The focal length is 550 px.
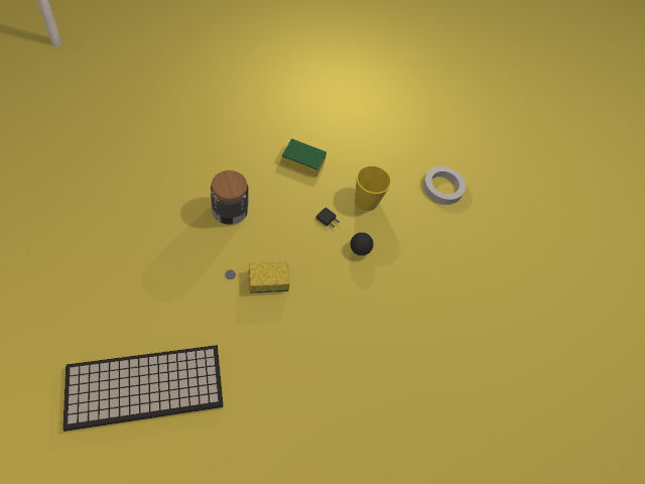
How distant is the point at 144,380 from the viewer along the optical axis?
1106 millimetres

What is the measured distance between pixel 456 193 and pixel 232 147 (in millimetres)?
607

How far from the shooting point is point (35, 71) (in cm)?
151.6

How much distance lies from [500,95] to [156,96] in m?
1.034

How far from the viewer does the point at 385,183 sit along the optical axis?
4.548ft

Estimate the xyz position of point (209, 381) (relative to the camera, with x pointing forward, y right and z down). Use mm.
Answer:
(1122, -231, 285)

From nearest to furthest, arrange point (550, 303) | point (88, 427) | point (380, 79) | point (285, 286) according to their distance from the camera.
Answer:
point (88, 427), point (285, 286), point (550, 303), point (380, 79)

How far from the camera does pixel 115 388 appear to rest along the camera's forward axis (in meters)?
1.094

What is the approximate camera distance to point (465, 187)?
1472 mm

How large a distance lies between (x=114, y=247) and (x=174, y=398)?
39.2cm

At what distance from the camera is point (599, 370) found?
1270mm

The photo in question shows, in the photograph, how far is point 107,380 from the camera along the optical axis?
3.608 feet

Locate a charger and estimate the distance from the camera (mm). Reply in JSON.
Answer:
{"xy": [327, 217], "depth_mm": 1375}

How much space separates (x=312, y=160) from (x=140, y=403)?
718mm

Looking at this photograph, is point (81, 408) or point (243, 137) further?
point (243, 137)

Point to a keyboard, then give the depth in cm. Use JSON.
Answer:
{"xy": [141, 387], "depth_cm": 109.9}

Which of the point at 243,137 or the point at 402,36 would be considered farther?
the point at 402,36

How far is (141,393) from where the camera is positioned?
1.094 metres

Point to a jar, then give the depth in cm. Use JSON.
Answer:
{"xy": [229, 197], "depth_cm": 124.9}

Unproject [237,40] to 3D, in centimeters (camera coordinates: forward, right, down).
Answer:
(168.7, -26.1, -61.6)
